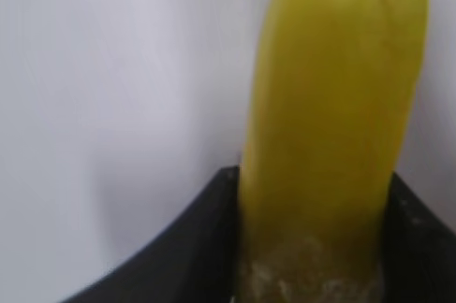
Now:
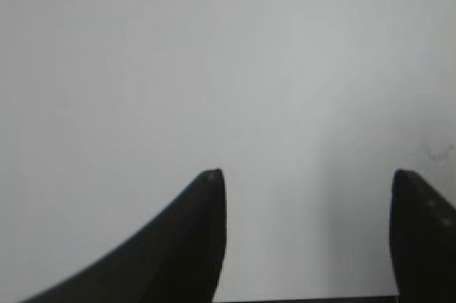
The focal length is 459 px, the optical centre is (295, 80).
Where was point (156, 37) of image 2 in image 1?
out of view
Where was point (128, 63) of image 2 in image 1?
out of view
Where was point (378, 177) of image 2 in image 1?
out of view
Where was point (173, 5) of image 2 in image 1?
out of view
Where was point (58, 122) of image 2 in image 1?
out of view
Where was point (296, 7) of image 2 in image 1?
[191, 155]
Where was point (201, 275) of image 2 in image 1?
on the gripper
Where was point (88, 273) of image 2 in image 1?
on the gripper
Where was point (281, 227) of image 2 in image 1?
out of view
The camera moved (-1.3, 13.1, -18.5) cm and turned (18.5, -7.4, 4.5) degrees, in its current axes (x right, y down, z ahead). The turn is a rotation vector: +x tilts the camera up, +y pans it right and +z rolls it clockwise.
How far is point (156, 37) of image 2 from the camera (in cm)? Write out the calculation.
Match in image 1: out of view, so can't triangulate
Depth ≈ 33.6 cm
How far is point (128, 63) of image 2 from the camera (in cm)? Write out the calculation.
Match in image 1: out of view, so can't triangulate
Depth ≈ 33.6 cm
